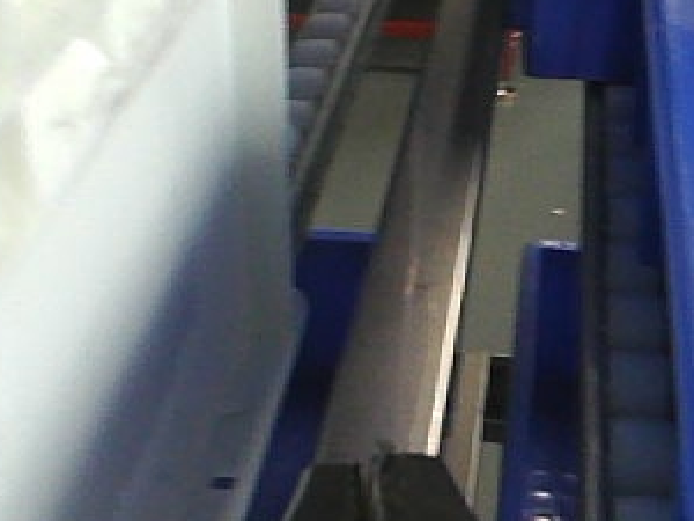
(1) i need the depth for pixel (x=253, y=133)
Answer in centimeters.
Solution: Around 36.2 centimeters.
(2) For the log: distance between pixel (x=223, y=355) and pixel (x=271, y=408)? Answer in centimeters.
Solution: Around 2.9 centimeters.
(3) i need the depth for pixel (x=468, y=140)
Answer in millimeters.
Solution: Around 538 millimeters.
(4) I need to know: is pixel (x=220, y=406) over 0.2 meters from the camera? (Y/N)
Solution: Y.
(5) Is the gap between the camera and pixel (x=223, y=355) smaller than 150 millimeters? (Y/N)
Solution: N.
